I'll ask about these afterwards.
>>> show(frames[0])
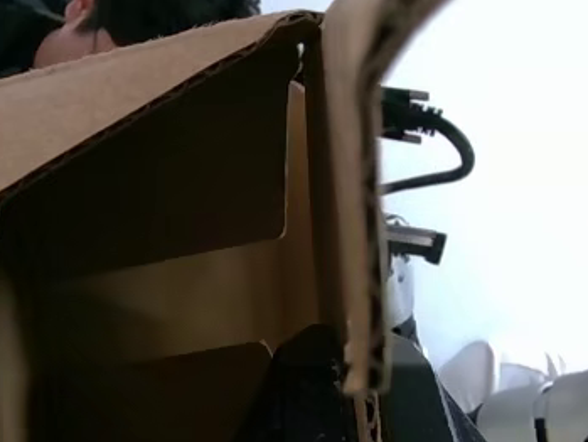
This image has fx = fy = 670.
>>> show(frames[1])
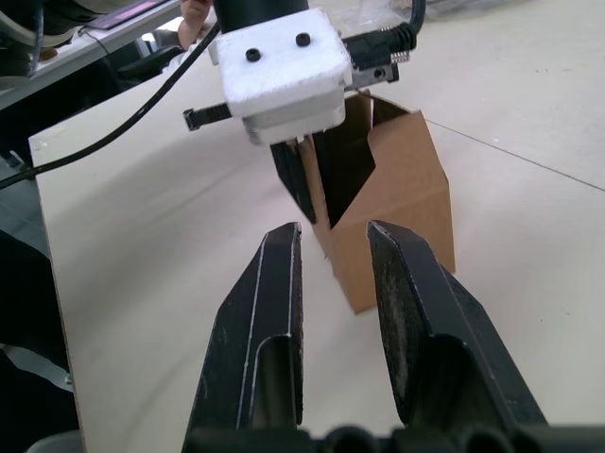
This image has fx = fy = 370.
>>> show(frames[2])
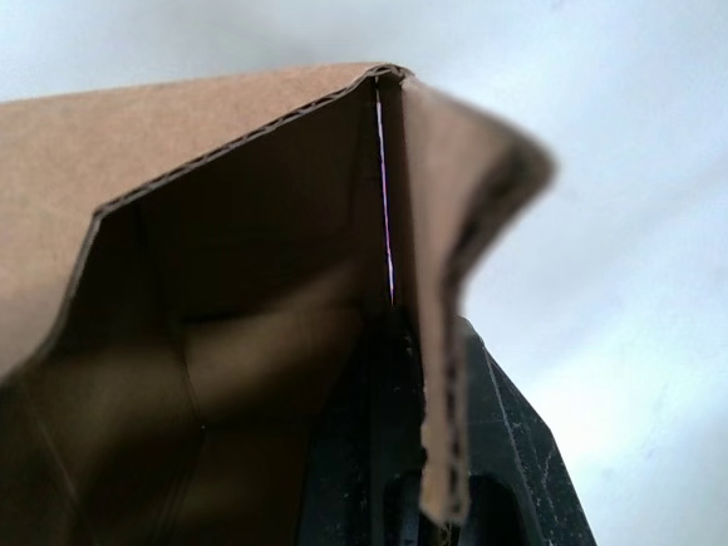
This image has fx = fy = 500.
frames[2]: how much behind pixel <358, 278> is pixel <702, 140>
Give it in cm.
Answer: ~4.5 centimeters.
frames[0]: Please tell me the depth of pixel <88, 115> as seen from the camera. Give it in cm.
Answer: ~6.4 centimeters.
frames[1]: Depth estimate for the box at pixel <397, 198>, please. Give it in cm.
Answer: ~18.7 centimeters.
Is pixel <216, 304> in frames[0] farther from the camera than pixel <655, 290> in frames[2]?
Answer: No.
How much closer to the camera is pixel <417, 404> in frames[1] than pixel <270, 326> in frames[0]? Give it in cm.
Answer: 7.7 centimeters.
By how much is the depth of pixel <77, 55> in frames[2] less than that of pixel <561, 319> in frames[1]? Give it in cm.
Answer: 6.7 centimeters.
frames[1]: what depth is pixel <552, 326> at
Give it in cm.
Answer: ~20.6 centimeters.
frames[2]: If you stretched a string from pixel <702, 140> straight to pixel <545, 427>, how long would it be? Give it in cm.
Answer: ~13.3 centimeters.
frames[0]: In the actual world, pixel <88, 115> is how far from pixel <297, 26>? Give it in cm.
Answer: ~2.2 centimeters.
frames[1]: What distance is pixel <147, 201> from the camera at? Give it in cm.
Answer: ~39.6 centimeters.
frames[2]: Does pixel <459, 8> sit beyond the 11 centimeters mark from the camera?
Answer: Yes.
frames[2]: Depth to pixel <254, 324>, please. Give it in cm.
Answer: ~11.5 centimeters.
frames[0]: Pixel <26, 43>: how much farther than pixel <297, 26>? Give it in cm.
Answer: ~83.8 centimeters.
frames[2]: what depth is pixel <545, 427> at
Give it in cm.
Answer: ~6.9 centimeters.
